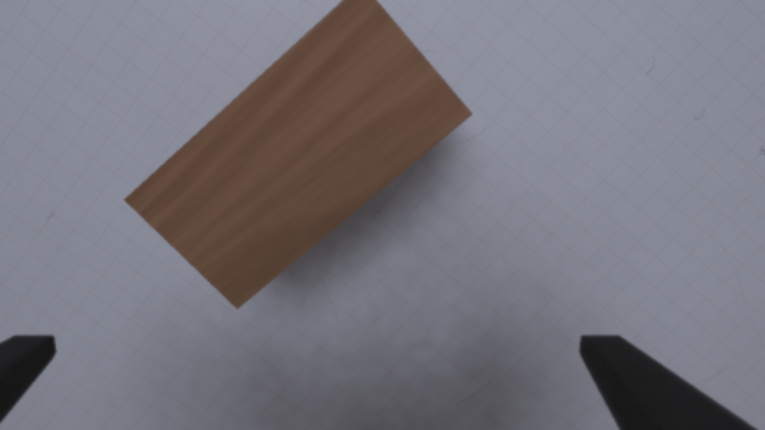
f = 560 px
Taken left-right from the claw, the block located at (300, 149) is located 9mm left.
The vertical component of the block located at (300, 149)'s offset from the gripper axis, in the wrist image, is 27mm up.
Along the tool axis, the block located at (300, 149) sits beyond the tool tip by 46mm.
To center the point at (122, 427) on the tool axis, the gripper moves 98mm left and 111mm down.
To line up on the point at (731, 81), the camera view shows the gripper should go up.
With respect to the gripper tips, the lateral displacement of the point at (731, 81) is 142mm right.
